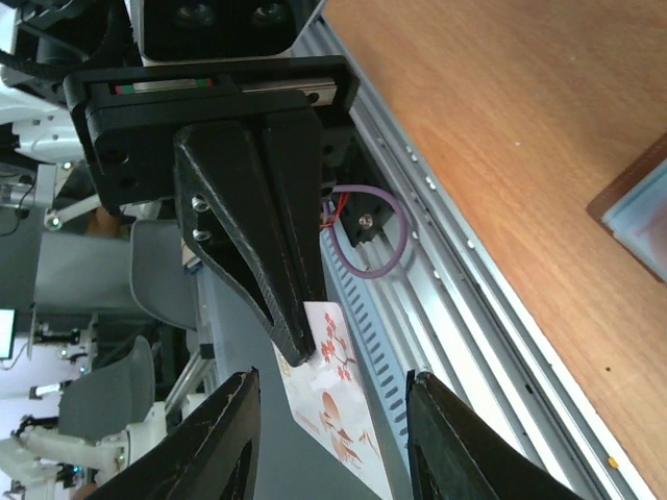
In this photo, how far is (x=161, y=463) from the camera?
0.057m

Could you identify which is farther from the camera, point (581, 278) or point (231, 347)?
point (231, 347)

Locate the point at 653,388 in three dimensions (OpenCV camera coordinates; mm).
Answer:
(169, 74, 211)

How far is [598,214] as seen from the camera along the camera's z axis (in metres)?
0.235

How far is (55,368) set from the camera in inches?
121.36

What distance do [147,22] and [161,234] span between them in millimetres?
957

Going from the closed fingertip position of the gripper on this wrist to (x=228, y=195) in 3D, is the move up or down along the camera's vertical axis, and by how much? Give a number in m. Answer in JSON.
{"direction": "up", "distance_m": 0.049}

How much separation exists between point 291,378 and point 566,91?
0.828 ft

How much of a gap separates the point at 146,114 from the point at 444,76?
301mm

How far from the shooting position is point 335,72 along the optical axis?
6.15 inches

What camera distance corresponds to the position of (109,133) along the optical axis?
0.117 m

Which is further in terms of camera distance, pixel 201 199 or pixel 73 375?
pixel 73 375

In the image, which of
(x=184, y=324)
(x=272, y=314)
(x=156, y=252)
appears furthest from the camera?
(x=156, y=252)

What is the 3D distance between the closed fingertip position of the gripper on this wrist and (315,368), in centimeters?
3.3

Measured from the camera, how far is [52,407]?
3.156 m

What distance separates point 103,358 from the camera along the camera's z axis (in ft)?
10.010

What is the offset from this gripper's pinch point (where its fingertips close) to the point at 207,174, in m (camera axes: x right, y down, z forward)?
(-0.037, -0.055, 0.026)

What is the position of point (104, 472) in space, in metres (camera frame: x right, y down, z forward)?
(-0.491, 0.490, 0.880)

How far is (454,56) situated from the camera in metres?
0.347

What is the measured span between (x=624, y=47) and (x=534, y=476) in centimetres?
27.8

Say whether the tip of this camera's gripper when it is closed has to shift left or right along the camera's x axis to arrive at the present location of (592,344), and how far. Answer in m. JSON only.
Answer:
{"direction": "right", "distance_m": 0.153}

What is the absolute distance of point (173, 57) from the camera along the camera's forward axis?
134 mm

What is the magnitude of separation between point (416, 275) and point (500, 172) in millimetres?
112

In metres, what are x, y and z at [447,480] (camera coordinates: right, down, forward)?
(0.020, 0.039, 0.068)

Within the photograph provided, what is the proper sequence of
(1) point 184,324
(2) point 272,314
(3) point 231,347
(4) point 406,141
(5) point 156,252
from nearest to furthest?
(2) point 272,314 < (4) point 406,141 < (3) point 231,347 < (1) point 184,324 < (5) point 156,252

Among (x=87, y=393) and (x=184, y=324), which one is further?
(x=87, y=393)

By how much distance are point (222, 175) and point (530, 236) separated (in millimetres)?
228
